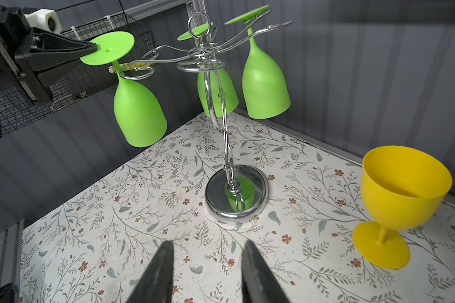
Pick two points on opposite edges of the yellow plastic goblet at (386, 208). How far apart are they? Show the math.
Actual size ≈ 18.4 cm
Endpoints: (361, 253), (419, 150)
Apparent size = √((419 - 361)² + (253 - 150)²) = 118 px
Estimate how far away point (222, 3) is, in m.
0.642
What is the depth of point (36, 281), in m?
0.462
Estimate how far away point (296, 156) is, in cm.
54.7
